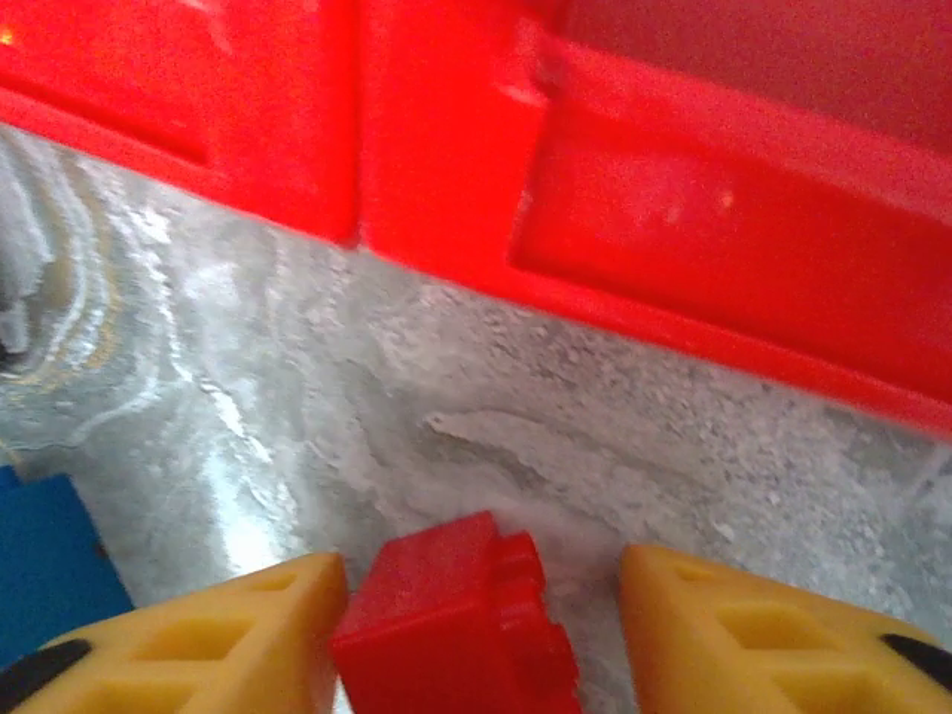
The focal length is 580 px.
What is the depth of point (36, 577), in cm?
8.7
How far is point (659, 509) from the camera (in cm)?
9.5
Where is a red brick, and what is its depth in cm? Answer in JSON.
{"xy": [454, 625], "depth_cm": 6.5}
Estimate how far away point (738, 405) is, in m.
0.093
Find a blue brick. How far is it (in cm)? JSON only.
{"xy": [45, 565], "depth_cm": 9.0}
